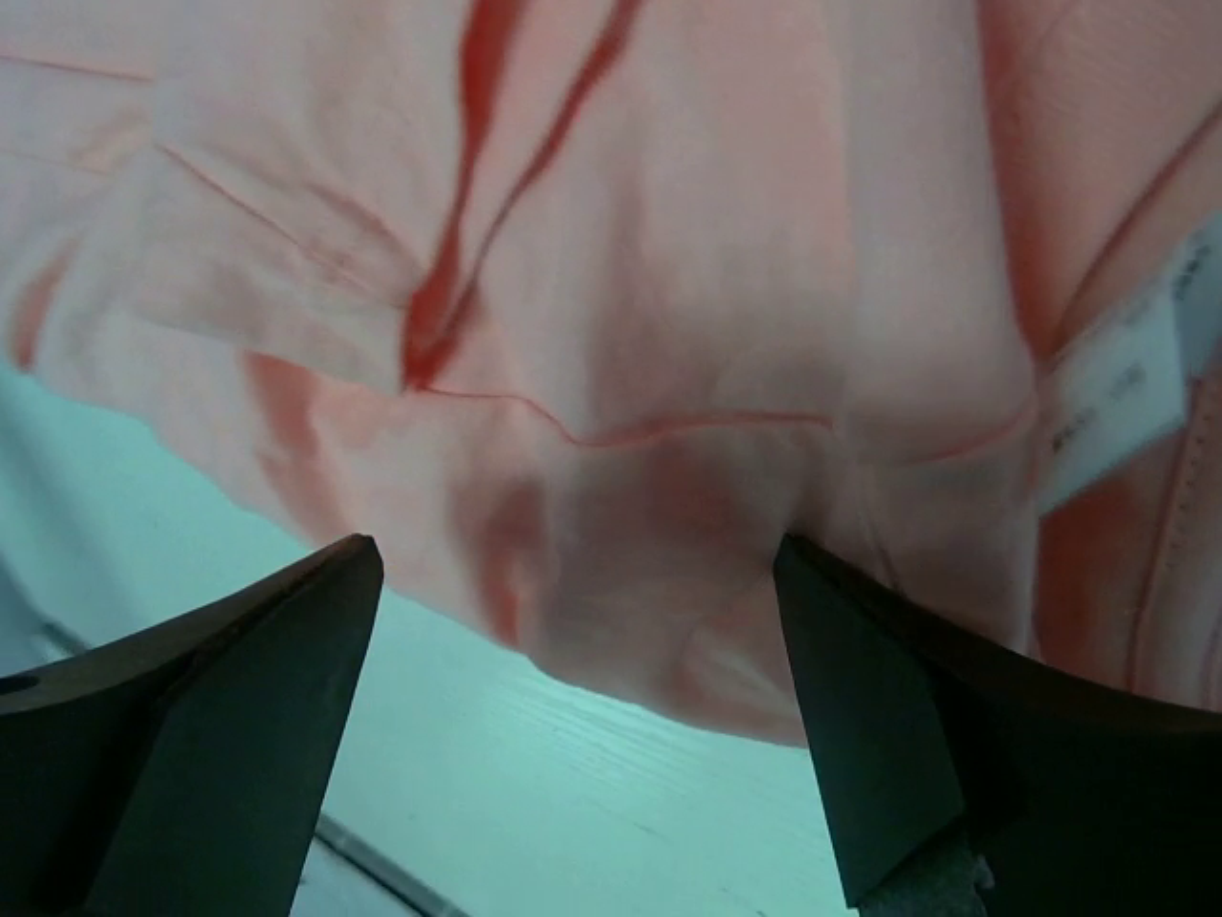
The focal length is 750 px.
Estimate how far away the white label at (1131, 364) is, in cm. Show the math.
Actual span ~ 1.6 cm
Opposite edges: (1096, 327), (1184, 420)
Span in pixels = sqrt((1184 - 1096)**2 + (420 - 327)**2) = 128 px
Depth = focal length * actual span / span in pixels = 750 * 1.6 / 128 = 9.4 cm
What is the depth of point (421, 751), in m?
0.32
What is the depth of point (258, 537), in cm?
30.7
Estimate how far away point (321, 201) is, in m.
0.17
